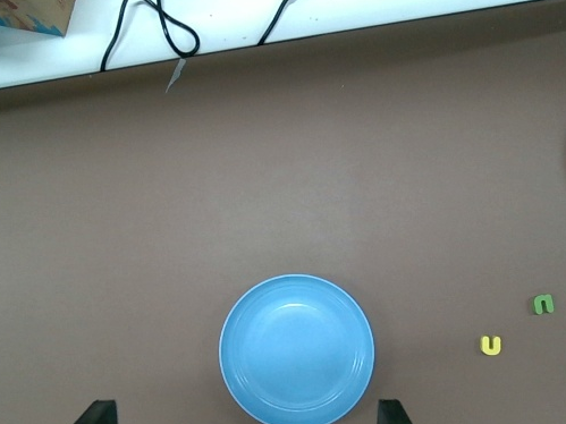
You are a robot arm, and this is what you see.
<question>You're trying to reach the blue plate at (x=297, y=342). Move left or right? Format: JSON</question>
<answer>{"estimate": "right"}</answer>
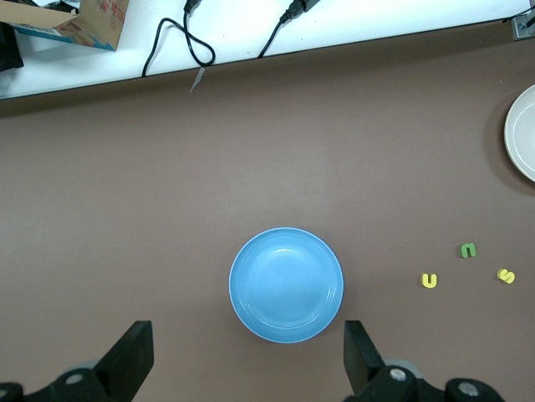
<question>You're trying to reach the blue plate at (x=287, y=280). Move left or right? Format: JSON</question>
<answer>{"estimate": "right"}</answer>
